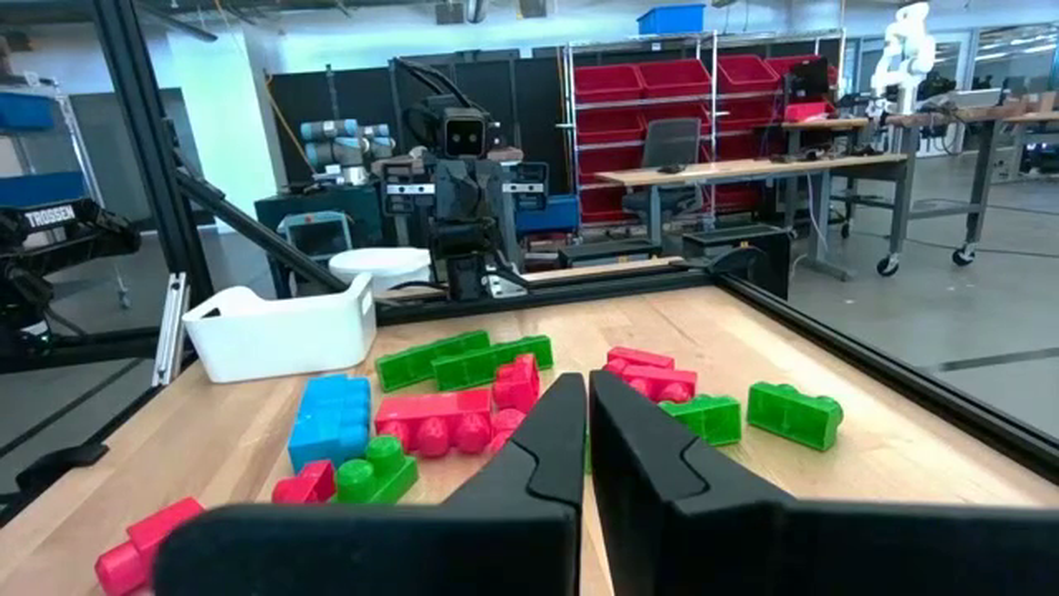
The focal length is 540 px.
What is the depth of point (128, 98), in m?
0.627
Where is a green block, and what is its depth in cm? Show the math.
Location: (791, 414)
Opposite edges: (786, 436), (799, 393)
Size in the image = sqrt((799 - 786)^2 + (436 - 393)^2) = 45 px
Real size: about 3.5 cm
Distance = focal length * real size / size in the image = 540 * 3.5 / 45 = 42.0 cm
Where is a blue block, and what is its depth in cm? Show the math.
Location: (328, 432)
Opposite edges: (295, 423), (368, 423)
Size in the image = 368 - 295 = 73 px
Real size: about 5.8 cm
Distance = focal length * real size / size in the image = 540 * 5.8 / 73 = 42.9 cm
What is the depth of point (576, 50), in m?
4.046
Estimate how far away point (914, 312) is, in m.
2.661
